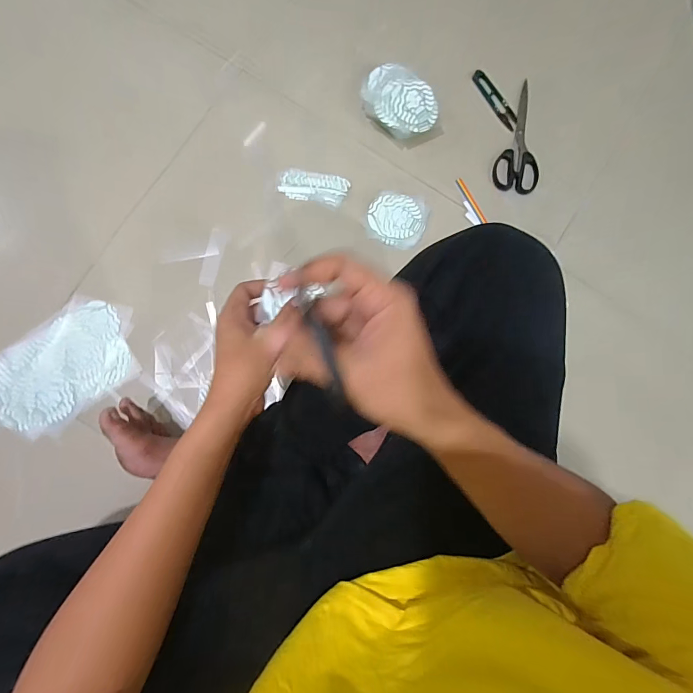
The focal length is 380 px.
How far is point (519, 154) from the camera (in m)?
0.631
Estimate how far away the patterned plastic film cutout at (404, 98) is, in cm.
60.8
